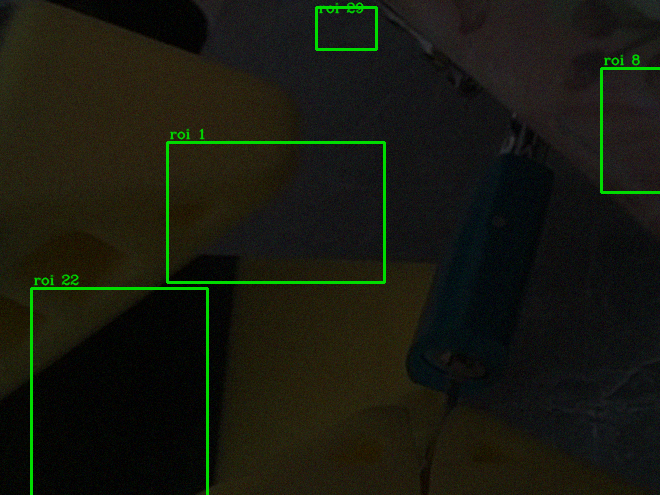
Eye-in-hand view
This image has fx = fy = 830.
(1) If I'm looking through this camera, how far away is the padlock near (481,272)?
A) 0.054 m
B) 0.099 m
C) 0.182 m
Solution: B) 0.099 m
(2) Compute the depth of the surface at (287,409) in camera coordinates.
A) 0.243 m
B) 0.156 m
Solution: B) 0.156 m
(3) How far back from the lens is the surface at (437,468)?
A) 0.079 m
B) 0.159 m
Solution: A) 0.079 m
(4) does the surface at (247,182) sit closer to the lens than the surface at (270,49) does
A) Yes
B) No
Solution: A) Yes
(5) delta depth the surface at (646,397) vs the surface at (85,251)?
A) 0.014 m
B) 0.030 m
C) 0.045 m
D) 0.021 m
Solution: C) 0.045 m
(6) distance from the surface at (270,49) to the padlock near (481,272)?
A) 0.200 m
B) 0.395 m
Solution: B) 0.395 m
